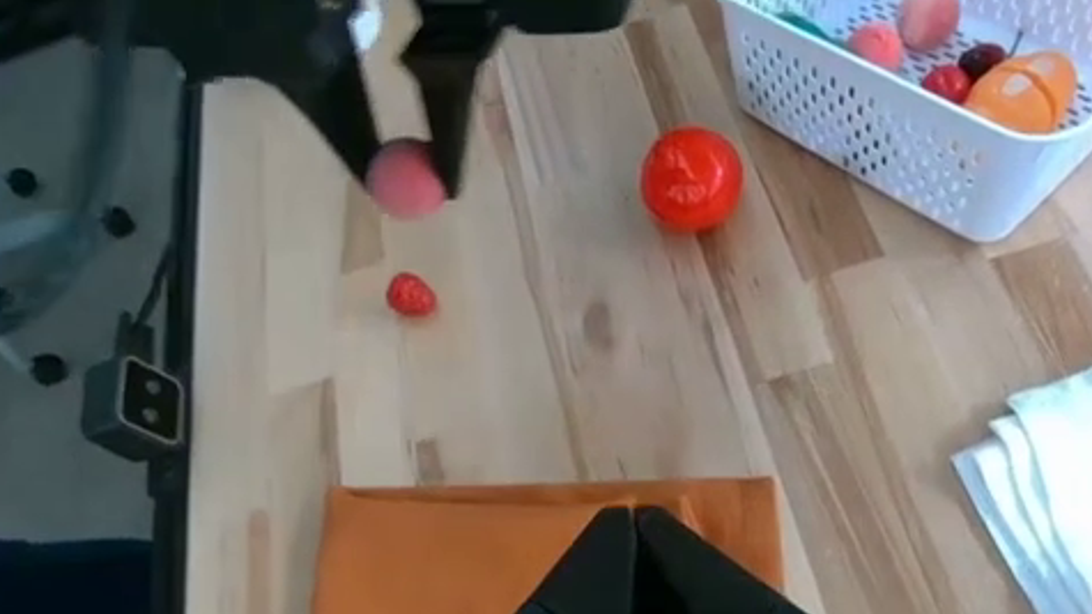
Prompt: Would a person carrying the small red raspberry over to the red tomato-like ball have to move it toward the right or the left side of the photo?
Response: right

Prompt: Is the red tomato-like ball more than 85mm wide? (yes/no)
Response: no

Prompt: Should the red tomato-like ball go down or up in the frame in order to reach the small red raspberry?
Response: down

